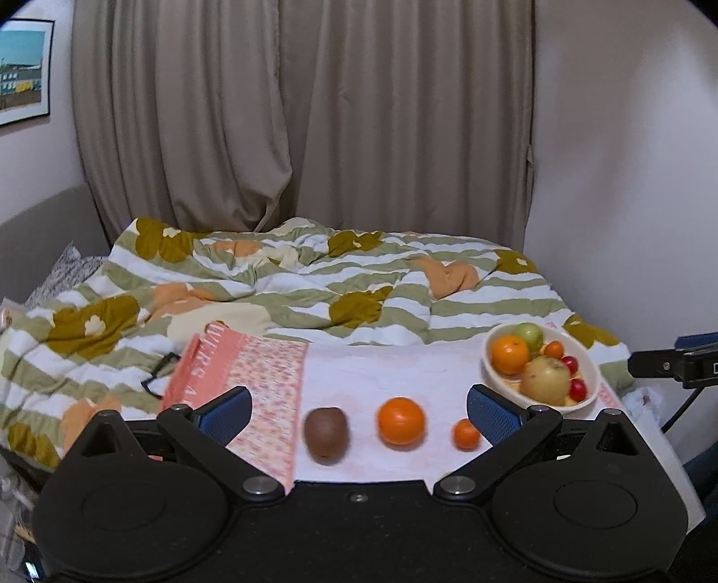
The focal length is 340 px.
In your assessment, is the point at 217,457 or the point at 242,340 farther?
the point at 242,340

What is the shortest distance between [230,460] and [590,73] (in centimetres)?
141.9

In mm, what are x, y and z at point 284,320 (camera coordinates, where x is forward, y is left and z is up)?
(871, 196, -23)

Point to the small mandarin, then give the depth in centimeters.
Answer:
[466,434], 35.3 centimeters

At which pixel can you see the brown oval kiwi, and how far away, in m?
(326, 432), 0.346 m

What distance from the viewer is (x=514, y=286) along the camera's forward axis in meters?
1.049

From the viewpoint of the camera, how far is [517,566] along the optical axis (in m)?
0.038

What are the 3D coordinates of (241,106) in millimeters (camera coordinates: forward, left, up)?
(1109, 474, 830)

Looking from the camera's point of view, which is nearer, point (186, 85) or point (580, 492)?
point (580, 492)

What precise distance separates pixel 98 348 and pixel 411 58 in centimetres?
154.8

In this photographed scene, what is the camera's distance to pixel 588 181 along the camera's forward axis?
937mm

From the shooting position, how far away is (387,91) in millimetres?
1219

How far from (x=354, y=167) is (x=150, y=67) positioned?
1100mm

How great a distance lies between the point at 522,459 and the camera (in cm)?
7.0

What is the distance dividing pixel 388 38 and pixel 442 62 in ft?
0.828

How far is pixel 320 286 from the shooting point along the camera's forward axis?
1.011 m

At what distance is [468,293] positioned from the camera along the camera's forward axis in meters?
1.034

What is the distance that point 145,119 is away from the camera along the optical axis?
1.079 metres

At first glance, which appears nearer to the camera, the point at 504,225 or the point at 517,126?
the point at 517,126
